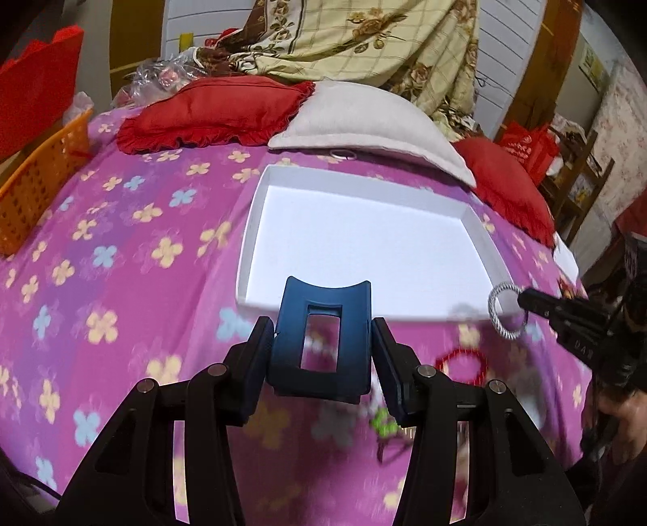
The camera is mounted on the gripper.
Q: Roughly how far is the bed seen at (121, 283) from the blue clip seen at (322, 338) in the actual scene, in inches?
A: 8.3 inches
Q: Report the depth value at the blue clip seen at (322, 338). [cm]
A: 21.1 centimetres
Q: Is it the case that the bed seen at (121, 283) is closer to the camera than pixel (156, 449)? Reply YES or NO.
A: NO
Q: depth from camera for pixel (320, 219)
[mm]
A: 305 millimetres
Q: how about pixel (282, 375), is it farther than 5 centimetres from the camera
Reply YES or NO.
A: YES
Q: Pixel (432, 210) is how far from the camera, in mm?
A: 368 millimetres
